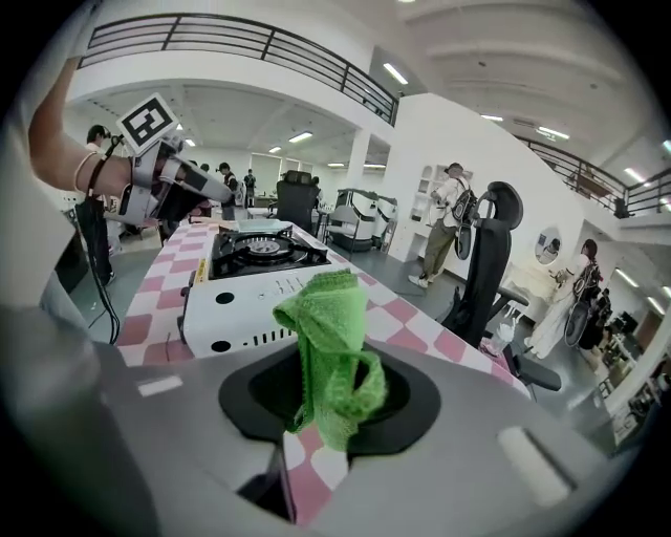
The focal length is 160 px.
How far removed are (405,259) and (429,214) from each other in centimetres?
98.5

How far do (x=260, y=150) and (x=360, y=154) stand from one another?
11.784 feet

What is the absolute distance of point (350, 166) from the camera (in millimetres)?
2980

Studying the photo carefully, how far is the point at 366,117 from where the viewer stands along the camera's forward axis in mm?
2474

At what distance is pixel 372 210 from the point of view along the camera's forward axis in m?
2.636

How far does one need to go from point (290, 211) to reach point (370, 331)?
5.973 ft

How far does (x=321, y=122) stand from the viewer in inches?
115.52

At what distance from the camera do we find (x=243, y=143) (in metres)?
3.983

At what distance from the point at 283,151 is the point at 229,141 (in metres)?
1.839

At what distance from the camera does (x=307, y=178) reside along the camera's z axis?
5.927ft

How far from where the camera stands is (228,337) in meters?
0.127

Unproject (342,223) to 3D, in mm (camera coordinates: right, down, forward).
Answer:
(145, -674, 2739)

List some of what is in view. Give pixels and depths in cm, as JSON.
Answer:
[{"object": "crumpled green cloth", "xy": [330, 346], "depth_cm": 7.3}]

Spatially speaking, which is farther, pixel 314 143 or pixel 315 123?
pixel 314 143

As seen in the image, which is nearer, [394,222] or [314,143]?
[394,222]

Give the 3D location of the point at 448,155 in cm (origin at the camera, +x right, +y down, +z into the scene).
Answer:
(205.3, -191.1, 213.9)

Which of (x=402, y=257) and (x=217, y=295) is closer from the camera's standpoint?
(x=217, y=295)

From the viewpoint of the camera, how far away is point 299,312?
0.082 m
